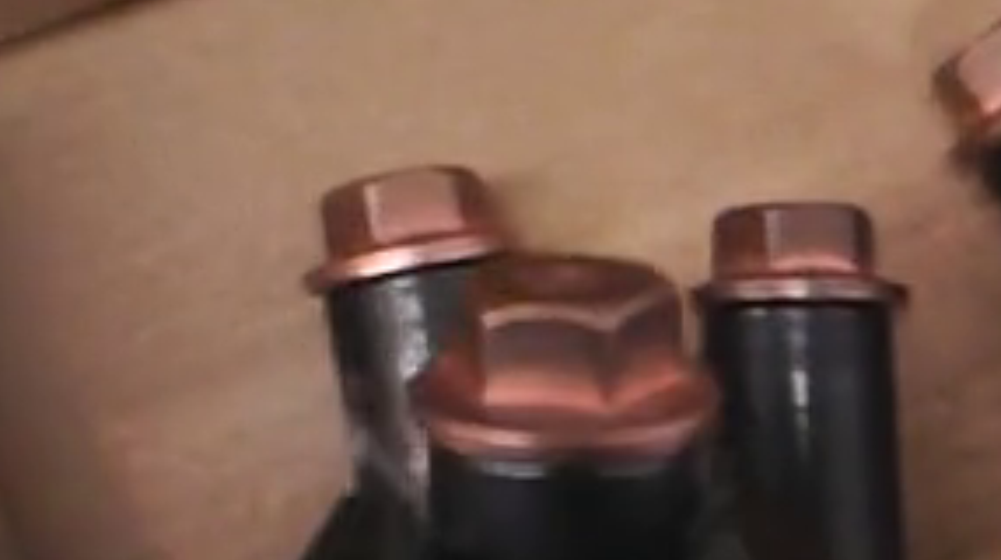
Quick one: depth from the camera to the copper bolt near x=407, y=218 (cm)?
16.0 cm.
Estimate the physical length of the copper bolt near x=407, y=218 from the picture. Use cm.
1.6 cm.
